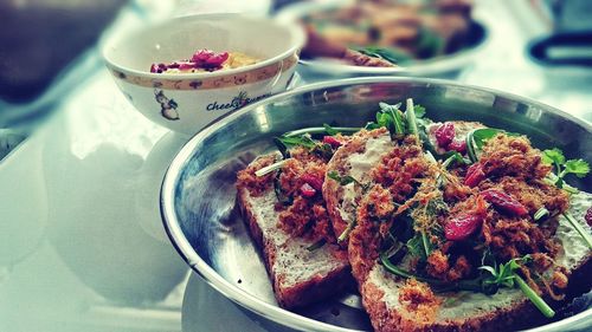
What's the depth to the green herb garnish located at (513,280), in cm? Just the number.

34.3

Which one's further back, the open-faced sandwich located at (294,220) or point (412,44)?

point (412,44)

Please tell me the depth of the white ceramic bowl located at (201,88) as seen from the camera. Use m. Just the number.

0.446

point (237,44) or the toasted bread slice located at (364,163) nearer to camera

toasted bread slice located at (364,163)

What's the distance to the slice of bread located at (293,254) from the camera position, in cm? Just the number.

38.2

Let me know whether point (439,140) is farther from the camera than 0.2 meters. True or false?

True

